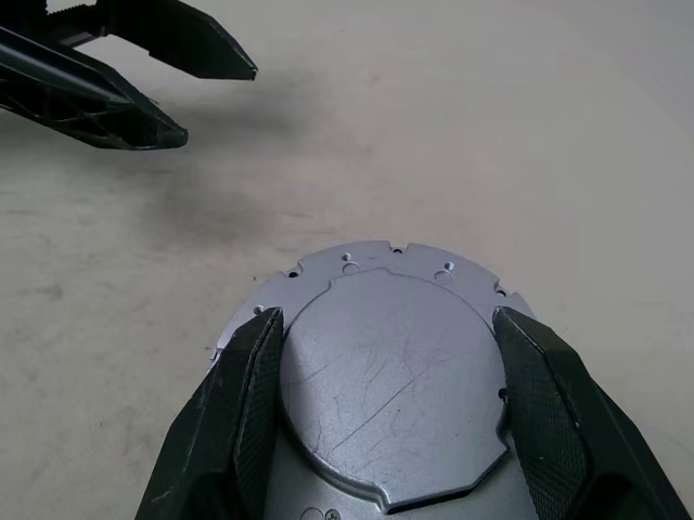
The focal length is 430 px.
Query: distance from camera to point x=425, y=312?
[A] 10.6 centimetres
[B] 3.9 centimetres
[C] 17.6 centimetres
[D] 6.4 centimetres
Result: A
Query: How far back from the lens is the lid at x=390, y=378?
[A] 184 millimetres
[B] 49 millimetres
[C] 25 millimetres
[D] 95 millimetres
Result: D
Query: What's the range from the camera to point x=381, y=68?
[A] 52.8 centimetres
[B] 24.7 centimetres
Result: B
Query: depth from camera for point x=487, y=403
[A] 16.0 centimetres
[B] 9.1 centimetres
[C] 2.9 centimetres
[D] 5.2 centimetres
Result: B
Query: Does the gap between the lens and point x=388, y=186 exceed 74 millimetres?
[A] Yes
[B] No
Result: A
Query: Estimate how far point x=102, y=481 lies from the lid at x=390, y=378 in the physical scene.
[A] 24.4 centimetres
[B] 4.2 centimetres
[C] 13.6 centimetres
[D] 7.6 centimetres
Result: D
